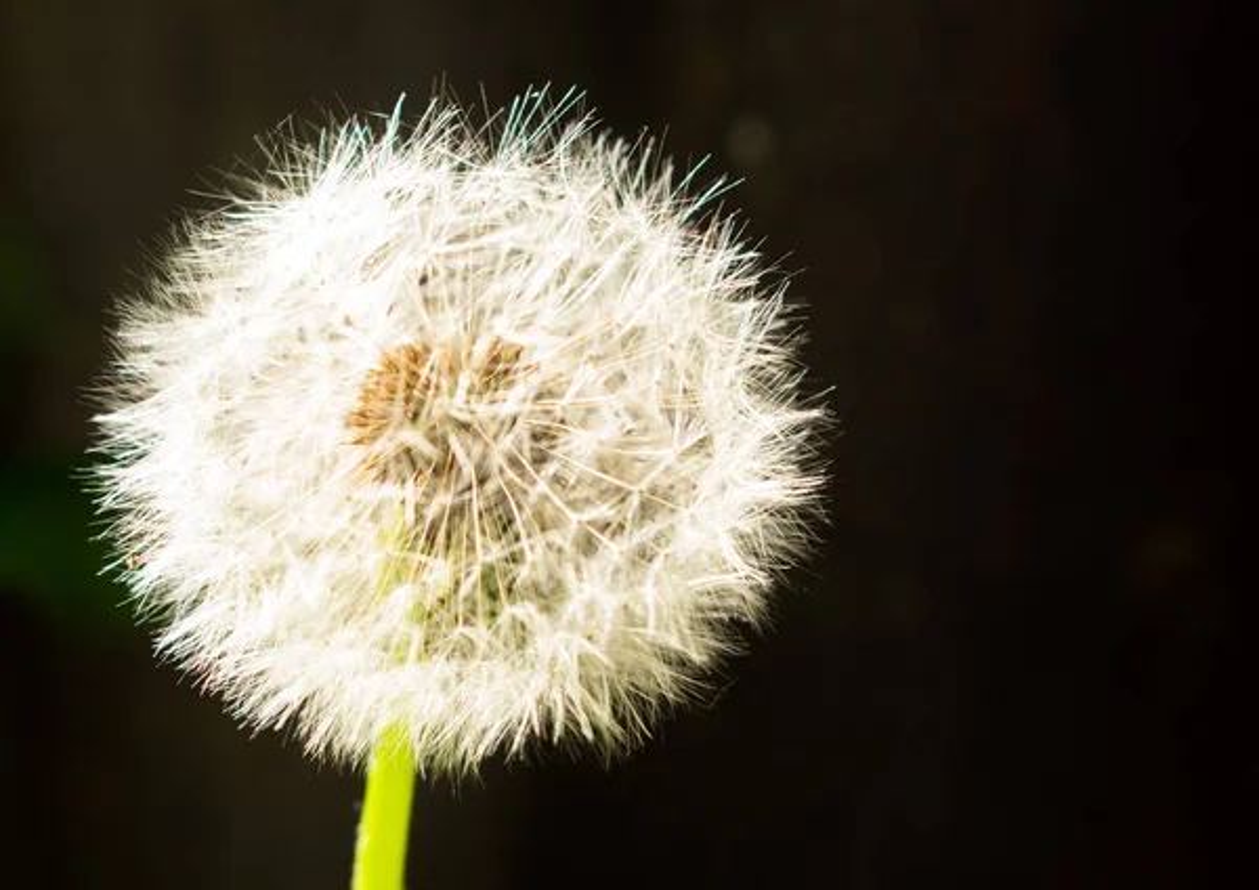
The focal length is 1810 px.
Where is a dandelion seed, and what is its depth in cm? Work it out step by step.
Location: (456, 441)
Edge pixels: (103, 492), (796, 385)
Apparent size = √((796 - 103)² + (492 - 385)²) = 701 px
True size ≈ 4.3 cm
Depth = focal length × true size / apparent size = 1810 × 4.3 / 701 = 11.1 cm
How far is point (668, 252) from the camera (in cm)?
11.7
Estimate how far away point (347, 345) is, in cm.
11.0
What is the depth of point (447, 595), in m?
0.105
